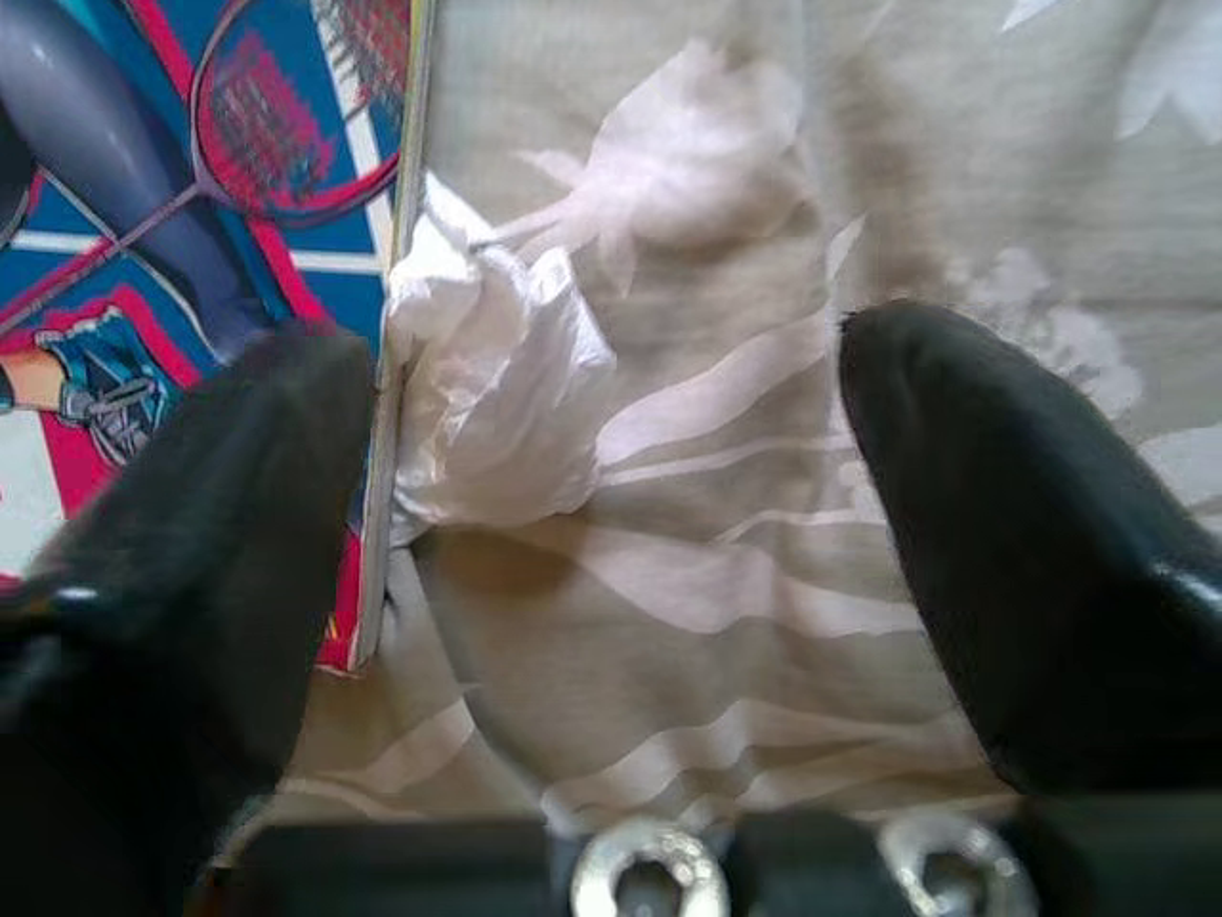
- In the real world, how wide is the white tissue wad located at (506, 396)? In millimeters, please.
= 36
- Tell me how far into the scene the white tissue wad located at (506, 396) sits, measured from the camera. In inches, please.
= 5.1
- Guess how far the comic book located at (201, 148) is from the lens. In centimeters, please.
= 13.1
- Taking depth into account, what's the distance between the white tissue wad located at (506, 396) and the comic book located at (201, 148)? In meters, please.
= 0.068
